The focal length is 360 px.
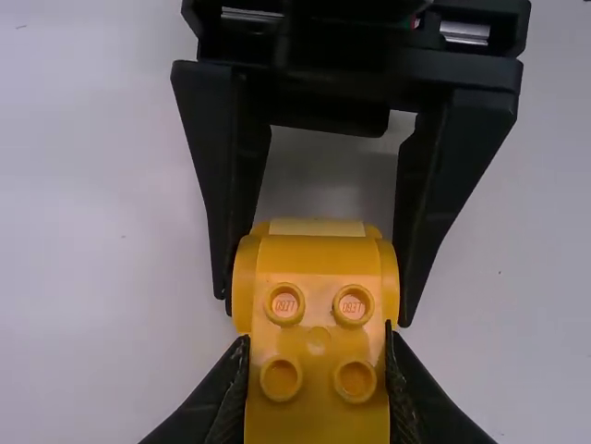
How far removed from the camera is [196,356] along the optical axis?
5.34 inches

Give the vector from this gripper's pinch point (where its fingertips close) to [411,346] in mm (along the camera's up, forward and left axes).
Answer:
(-12, 43, -41)

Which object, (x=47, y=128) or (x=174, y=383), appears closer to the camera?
(x=174, y=383)

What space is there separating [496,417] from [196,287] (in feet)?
0.402

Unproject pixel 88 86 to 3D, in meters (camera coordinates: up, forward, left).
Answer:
(0.073, 0.189, 0.114)

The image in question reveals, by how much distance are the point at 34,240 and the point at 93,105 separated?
75 millimetres

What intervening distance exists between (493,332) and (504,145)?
9.2cm

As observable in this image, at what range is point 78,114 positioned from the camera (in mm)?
181

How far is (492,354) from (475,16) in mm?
117

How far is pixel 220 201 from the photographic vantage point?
0.115 meters

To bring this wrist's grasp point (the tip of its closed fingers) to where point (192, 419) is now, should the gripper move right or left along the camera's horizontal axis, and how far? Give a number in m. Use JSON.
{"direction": "left", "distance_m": 0.018}

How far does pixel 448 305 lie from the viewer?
14.4cm

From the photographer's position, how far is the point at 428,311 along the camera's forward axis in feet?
0.471

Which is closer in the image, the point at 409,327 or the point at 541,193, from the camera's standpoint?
the point at 409,327

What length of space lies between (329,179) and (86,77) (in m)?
0.143

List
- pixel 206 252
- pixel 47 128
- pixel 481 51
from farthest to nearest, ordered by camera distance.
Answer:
pixel 47 128
pixel 206 252
pixel 481 51

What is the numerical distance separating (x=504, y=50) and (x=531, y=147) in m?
0.090

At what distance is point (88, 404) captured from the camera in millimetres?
129

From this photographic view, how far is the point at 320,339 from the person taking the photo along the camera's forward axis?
0.277ft

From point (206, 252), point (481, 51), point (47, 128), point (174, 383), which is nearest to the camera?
point (481, 51)

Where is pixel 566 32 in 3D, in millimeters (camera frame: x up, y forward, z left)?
(112, 209, -154)

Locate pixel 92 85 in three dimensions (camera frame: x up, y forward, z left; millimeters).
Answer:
(74, 189, 112)

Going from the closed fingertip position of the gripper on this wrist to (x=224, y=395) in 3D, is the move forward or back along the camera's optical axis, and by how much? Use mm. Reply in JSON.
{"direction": "back", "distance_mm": 28}

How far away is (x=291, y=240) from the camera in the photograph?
0.332ft

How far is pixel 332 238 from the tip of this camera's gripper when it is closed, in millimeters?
33

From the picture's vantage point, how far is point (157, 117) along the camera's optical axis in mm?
181
